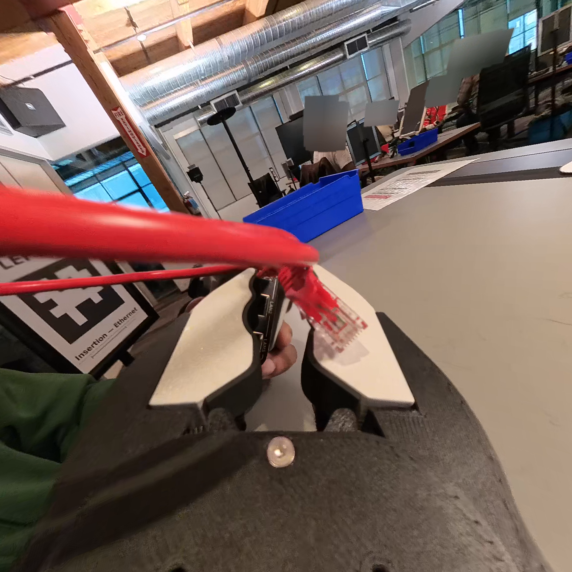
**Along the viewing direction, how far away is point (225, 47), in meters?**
about 3.727 m

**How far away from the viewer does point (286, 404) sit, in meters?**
about 0.221 m

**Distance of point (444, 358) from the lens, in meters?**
about 0.194 m

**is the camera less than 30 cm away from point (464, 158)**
no

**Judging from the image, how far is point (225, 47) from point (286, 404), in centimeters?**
about 526.1 cm

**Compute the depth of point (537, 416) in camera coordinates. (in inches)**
about 5.5 in

